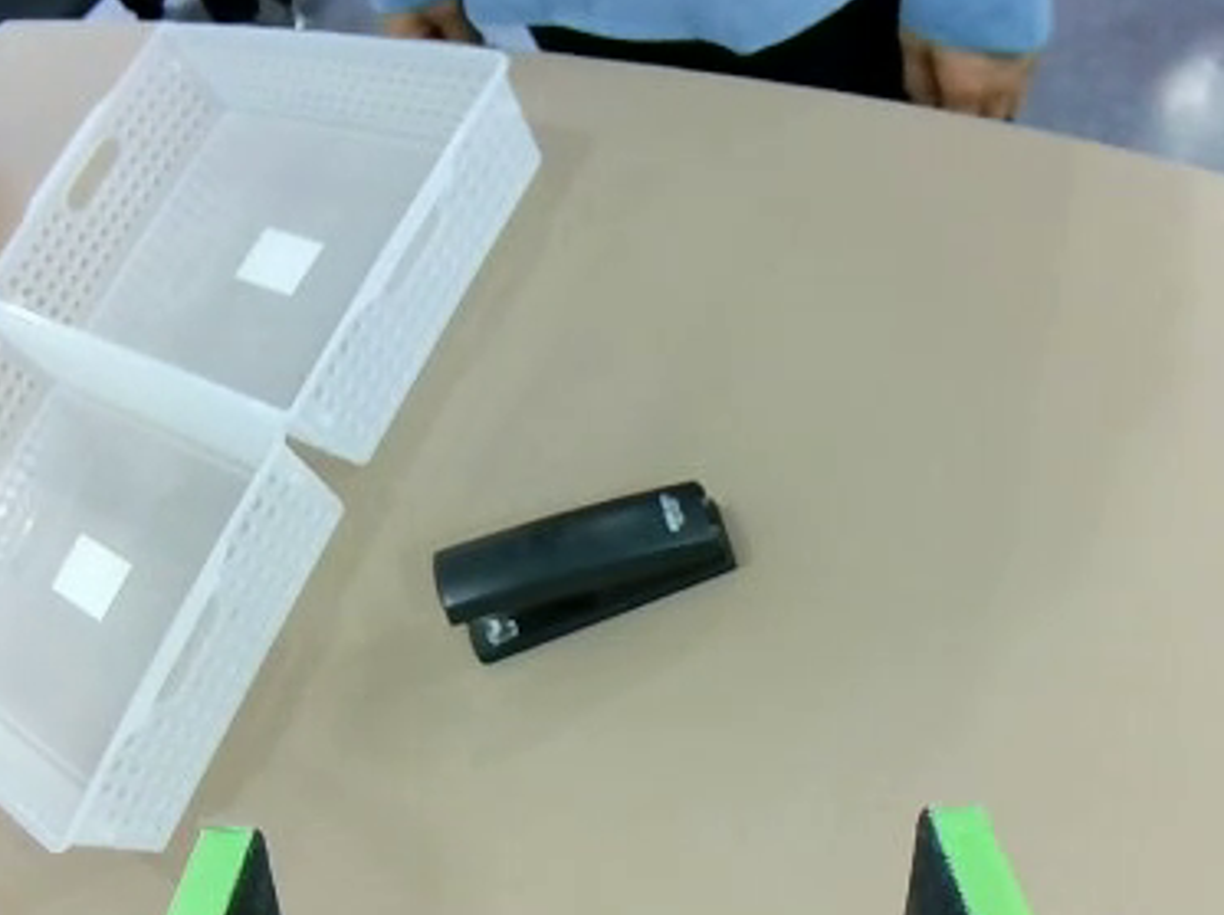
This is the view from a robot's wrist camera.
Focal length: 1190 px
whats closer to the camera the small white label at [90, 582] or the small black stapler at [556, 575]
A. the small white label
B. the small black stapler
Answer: B.
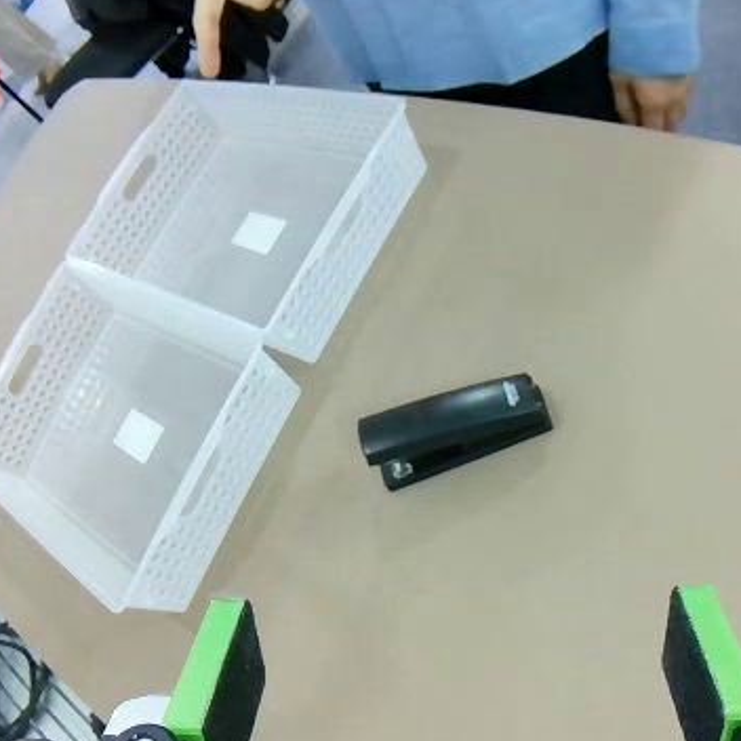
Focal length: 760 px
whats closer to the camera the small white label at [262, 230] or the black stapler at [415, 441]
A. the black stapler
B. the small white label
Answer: A.
